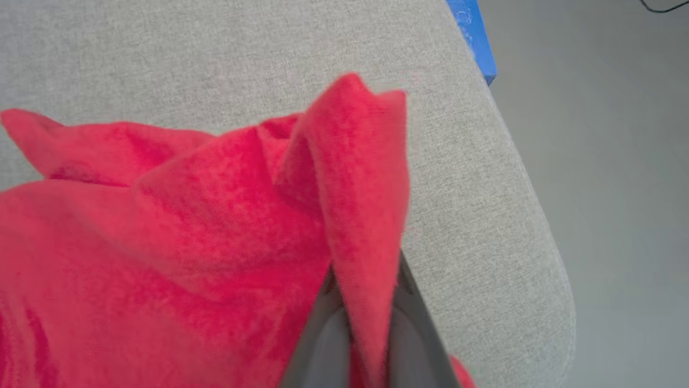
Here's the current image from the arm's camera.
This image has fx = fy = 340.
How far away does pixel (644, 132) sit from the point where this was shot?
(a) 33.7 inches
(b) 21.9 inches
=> a
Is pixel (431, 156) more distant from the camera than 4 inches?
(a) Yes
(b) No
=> a
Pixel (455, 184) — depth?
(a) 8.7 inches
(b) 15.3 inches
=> a
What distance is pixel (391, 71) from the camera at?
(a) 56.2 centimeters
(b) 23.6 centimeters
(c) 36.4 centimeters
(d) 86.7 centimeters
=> b
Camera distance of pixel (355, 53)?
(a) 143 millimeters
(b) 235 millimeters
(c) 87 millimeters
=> b
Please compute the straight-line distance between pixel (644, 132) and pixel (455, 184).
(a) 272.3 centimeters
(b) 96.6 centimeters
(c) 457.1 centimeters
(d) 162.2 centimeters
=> b
